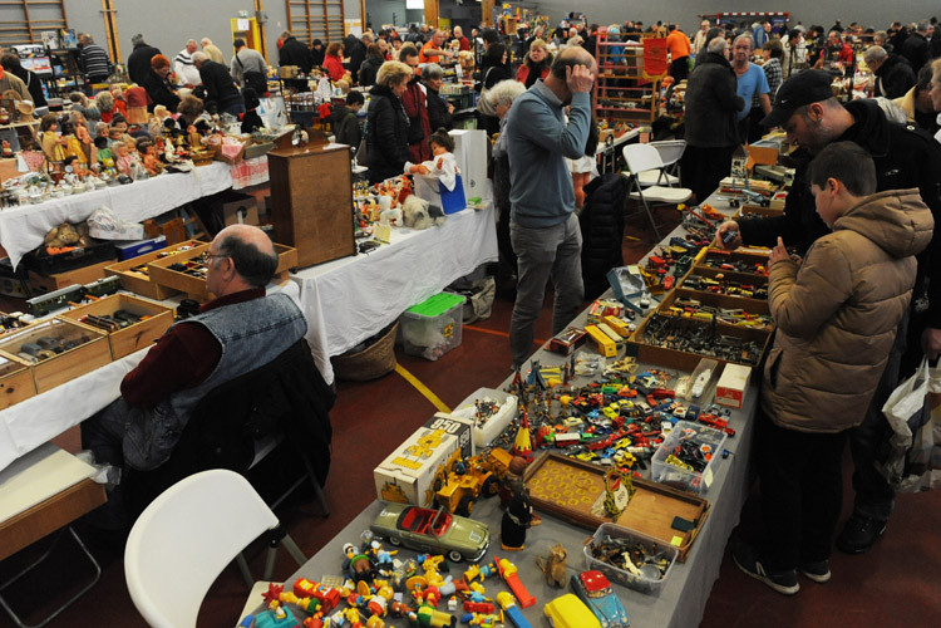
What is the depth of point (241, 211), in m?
5.348
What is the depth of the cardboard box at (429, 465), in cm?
197.0
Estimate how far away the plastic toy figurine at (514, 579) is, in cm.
170.2
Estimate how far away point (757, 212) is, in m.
4.344
